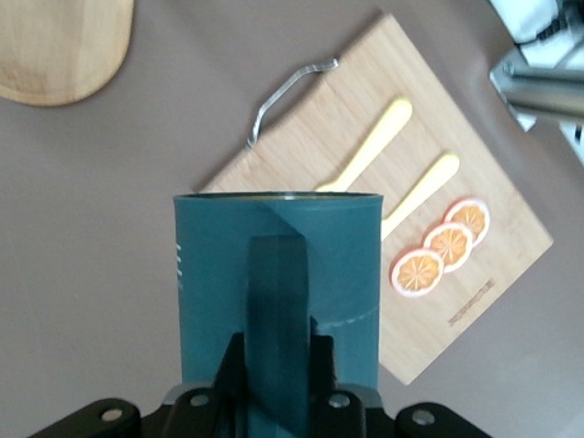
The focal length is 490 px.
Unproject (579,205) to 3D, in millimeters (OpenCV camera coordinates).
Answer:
(342, -16, 570)

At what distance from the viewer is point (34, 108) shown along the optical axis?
1.314 ft

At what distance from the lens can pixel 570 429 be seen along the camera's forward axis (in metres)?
0.69

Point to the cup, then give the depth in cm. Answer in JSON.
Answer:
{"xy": [279, 255], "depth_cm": 13.4}

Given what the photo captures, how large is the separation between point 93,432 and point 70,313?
0.39m

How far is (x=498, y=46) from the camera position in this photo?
18.79 inches

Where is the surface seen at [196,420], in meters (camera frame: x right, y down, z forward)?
(-0.021, 0.045, 0.114)

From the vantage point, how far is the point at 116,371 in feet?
1.61

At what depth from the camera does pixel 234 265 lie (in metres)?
0.15

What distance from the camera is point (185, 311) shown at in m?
0.17

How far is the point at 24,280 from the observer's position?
44.2 cm

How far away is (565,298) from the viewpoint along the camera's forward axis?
0.61 m

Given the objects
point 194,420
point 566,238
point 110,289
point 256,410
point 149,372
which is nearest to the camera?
point 194,420

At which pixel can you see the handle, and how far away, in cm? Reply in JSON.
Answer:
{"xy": [279, 306], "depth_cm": 13.2}

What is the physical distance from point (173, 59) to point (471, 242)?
13.72 inches

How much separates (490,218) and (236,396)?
457 mm

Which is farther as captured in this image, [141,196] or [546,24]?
[546,24]

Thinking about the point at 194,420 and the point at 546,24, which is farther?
the point at 546,24

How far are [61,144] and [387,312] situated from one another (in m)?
0.35
